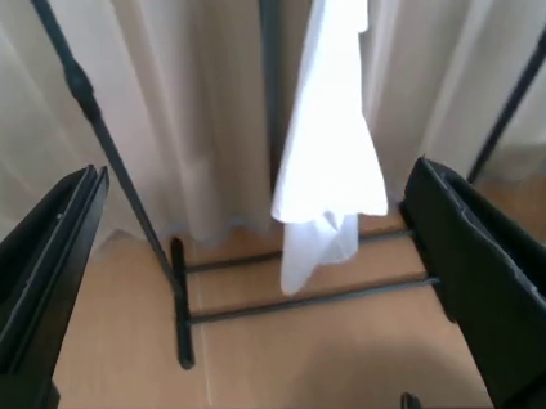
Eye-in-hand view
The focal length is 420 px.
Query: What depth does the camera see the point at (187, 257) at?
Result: 1.366m, roughly.
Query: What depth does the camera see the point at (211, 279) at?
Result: 1.315m, roughly.
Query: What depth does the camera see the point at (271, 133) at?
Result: 1.097m, roughly.
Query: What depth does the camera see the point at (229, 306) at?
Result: 1.260m, roughly.
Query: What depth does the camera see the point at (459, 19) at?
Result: 0.865m, roughly.
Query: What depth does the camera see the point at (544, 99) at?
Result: 1.063m, roughly.
